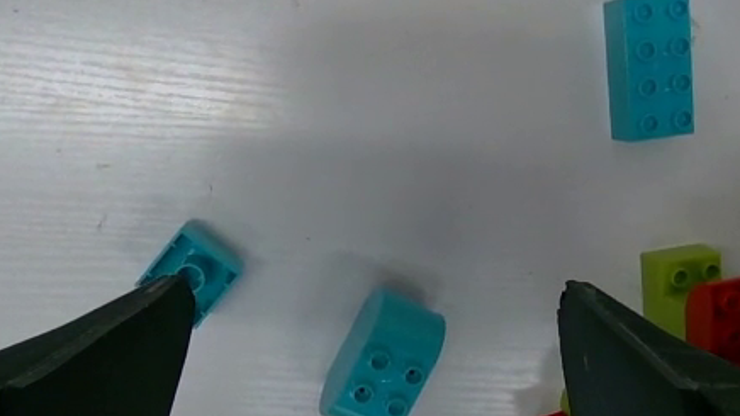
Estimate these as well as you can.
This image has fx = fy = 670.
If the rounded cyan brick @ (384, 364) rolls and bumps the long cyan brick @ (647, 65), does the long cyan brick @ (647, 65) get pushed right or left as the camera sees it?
right
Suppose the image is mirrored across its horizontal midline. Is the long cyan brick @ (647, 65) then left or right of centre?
right
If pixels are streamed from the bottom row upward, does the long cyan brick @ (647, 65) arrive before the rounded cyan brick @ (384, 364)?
no
